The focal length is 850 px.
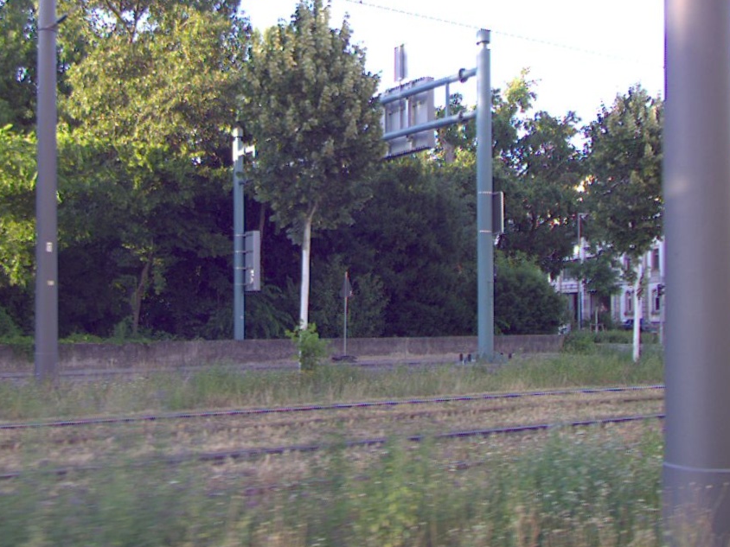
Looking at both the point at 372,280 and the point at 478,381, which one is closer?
the point at 478,381

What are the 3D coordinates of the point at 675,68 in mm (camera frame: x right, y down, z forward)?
(1454, -935, 4322)

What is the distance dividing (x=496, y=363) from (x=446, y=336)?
17213mm

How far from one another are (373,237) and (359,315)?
4409 millimetres

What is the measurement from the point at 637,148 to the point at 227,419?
16108 millimetres

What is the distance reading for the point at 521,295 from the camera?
36920 millimetres

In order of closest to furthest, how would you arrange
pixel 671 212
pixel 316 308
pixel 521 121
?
pixel 671 212, pixel 316 308, pixel 521 121

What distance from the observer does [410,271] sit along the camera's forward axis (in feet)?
114

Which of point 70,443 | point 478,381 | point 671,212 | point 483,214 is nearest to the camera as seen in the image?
point 671,212

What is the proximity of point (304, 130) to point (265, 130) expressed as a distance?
0.89 meters

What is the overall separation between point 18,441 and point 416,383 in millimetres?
8013

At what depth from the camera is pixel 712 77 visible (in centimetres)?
420

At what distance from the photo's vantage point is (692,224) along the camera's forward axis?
420cm

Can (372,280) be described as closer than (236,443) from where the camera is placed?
No

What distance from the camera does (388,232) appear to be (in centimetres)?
3360

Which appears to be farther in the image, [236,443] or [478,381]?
[478,381]

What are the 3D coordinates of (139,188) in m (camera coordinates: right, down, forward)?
(-7.35, -2.65, 27.03)

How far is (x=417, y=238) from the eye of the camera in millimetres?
33644

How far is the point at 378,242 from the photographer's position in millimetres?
34081

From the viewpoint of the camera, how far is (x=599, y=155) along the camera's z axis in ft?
73.1

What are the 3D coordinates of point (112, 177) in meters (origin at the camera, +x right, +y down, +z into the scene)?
(-8.88, -3.27, 29.16)

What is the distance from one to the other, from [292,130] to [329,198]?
1.67 metres

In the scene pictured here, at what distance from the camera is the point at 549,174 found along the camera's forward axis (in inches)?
2534
